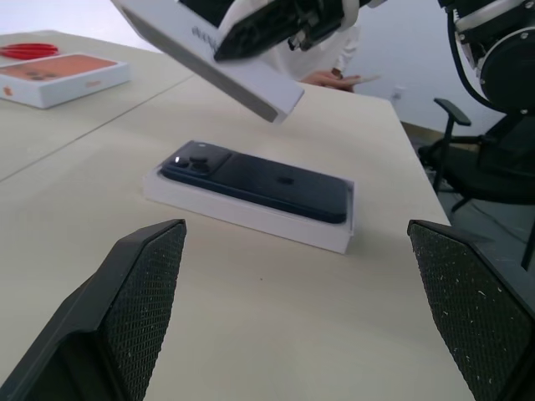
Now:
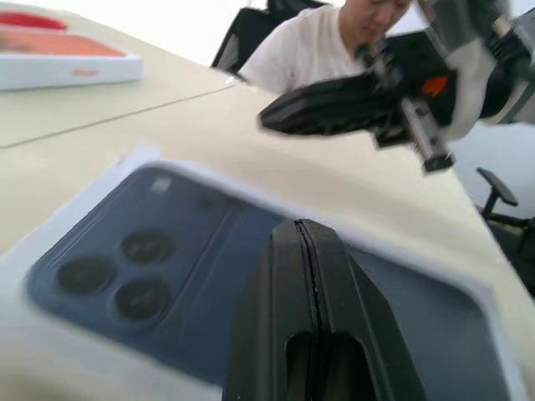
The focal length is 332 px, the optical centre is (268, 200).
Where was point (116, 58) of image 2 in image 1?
[111, 67]
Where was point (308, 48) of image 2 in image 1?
hidden
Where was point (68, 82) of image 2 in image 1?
[85, 93]
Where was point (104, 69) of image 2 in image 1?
[105, 78]
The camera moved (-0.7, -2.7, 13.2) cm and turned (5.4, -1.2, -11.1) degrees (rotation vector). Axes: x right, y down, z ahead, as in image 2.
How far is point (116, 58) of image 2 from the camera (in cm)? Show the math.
In image 1: (111, 67)
Lens distortion: small
Corrected for the turn = (111, 67) rotated by (-5.4, 1.2, 11.1) degrees = (149, 77)
Disparity in x = 149 - 116 = 33 px
Pixels from centre = 149 - 268 = -119 px
Depth = (focal length * move right - pixels from centre * move ahead) / disparity = (332 * (-0.7) - (-119) * 13.2) / 33 = (-232.4 - (-1570.8)) / 33 = 1338.4 / 33 = 40.6 cm
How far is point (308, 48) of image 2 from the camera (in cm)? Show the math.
In image 1: hidden, so can't triangulate
Estimated depth: about 86.4 cm
